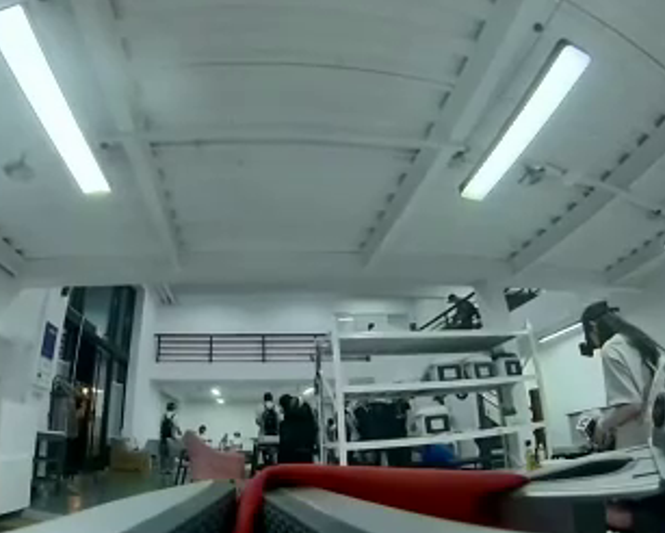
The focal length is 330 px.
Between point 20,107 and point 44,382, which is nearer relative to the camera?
point 20,107

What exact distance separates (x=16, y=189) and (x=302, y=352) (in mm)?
4783

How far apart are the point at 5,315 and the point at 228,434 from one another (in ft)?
13.778

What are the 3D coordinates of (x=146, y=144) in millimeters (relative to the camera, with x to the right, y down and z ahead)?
(-1172, -853, 1886)

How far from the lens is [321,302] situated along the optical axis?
20.164 ft

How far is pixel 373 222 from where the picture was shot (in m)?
3.259

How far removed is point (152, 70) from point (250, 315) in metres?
4.584

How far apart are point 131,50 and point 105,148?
77.8 cm

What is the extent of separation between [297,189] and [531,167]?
1734mm

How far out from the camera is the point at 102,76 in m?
1.319

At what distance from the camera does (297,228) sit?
3.181m

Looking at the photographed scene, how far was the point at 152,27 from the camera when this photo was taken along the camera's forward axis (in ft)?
4.458

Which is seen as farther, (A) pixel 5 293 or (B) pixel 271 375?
(B) pixel 271 375

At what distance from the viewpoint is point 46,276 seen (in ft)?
8.861

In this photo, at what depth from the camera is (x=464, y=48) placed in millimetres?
1811

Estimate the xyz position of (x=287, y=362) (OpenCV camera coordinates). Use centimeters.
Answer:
(-74.7, 166.3, 544.9)

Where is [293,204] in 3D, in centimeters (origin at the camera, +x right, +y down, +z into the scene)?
(-32.7, -54.5, 286.9)

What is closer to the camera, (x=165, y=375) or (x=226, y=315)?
(x=165, y=375)

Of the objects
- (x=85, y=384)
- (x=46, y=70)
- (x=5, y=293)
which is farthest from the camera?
(x=85, y=384)

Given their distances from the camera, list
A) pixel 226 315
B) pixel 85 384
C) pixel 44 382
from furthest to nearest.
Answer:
pixel 226 315 > pixel 85 384 > pixel 44 382

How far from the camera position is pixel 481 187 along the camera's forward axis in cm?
232.2

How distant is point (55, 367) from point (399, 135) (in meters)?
4.780

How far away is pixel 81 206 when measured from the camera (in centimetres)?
229.9
